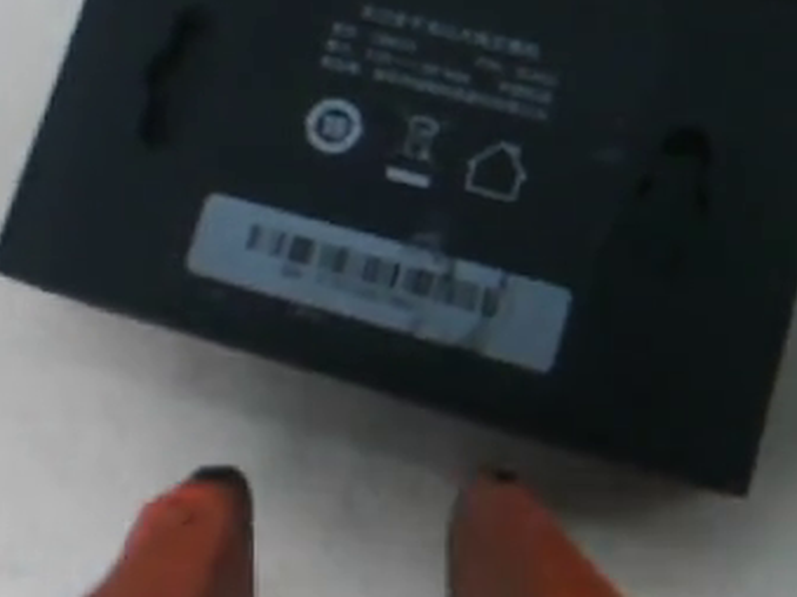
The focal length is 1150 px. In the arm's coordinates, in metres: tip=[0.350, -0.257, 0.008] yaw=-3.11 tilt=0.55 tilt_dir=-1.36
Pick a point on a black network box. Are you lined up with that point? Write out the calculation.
Black network box: pixel (494, 177)
Going straight down, the gripper lands at: (375, 541)
Offset right in the image ~ 0.014 m
Offset up in the image ~ 0.038 m
Image right, in the arm's axes = (cos(yaw), sin(yaw)) = (cos(-3.11), sin(-3.11)) = (-1.000, -0.032)
Image up, in the arm's axes = (-sin(yaw), cos(yaw)) = (0.032, -1.000)
Move = offset right * image right + offset up * image up = 0.014 * (-1.000, -0.032) + 0.038 * (0.032, -1.000) = (-0.013, -0.038) m
Target = tip + move = (0.350, -0.257) + (-0.013, -0.038) = (0.337, -0.295) m
Length of the move = sqrt((-0.013)**2 + (-0.038)**2) = 0.040 m
Lined up (within 0.02 m)? 0.040 >= 0.02, so no
